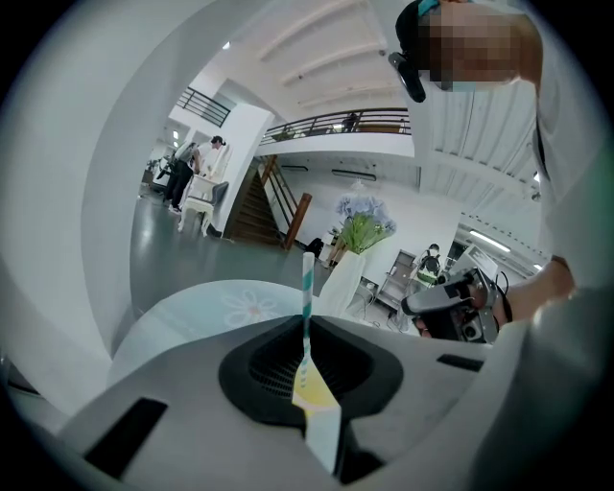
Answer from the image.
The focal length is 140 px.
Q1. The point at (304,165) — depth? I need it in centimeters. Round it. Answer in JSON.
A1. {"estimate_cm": 413}

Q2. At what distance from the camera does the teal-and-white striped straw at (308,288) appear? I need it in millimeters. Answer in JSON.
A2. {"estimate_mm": 101}

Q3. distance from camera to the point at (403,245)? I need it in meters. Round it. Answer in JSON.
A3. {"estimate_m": 2.68}

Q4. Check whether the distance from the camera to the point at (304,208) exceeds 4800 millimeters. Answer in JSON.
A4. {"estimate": false}

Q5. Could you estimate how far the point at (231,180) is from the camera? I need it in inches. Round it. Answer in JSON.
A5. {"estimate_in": 74}

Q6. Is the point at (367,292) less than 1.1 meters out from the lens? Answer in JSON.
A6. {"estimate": false}

